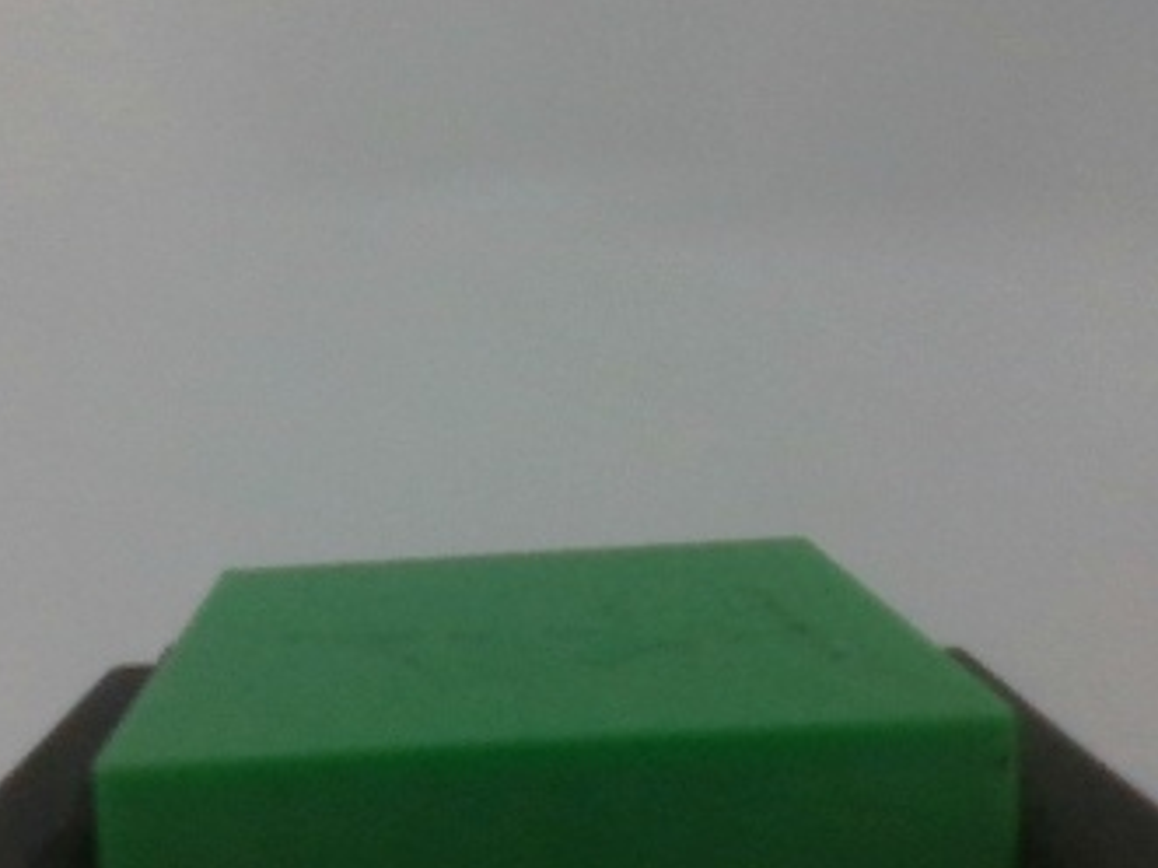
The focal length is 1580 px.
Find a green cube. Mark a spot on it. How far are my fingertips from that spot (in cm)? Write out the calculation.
Where the fingertips would meet: pixel (556, 766), depth ≈ 11.9 cm
Green cube: pixel (596, 778), depth ≈ 8.7 cm
Forward = object depth − fingertip depth = 8.7 − 11.9 = -3.2 cm
Right of the fingertips ≈ 0.1 cm
Down from the fingertips ≈ -0.7 cm
Total distance = √(forward² + right² + down²) = √((-3.2)² + 0.1² + (-0.7)²) = 3.3 cm
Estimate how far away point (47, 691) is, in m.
0.222
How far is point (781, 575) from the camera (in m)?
0.146
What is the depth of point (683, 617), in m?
0.124
